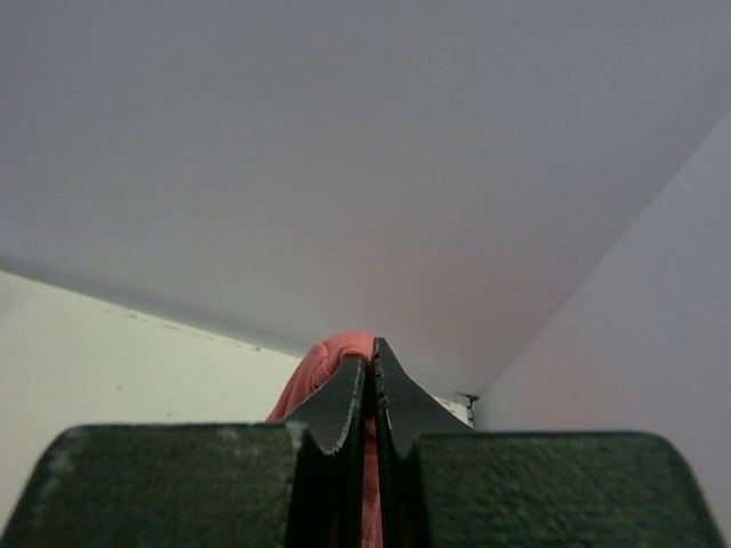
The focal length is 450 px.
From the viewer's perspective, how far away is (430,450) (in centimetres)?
3.4

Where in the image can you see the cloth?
(326, 368)

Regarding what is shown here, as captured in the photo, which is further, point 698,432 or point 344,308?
point 344,308

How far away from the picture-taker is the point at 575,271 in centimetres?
76.2

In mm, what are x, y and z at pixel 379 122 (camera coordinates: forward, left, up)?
(614, -7, 217)

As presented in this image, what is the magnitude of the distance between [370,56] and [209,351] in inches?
22.31

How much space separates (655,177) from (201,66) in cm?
65.0

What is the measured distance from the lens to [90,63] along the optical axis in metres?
0.576

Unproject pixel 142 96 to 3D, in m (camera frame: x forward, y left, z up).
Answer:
(0.601, 0.314, 0.250)

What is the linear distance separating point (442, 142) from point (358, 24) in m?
0.186

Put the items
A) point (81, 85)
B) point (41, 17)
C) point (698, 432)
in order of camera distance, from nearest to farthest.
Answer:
point (698, 432), point (41, 17), point (81, 85)

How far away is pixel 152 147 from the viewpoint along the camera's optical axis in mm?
646

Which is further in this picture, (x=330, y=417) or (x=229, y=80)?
(x=229, y=80)

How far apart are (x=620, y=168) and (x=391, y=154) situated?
33.2cm

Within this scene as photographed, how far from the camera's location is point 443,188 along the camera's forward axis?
67.3 cm

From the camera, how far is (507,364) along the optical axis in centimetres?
91.3

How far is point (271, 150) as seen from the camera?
64.3 cm

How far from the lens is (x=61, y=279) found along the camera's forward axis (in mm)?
808
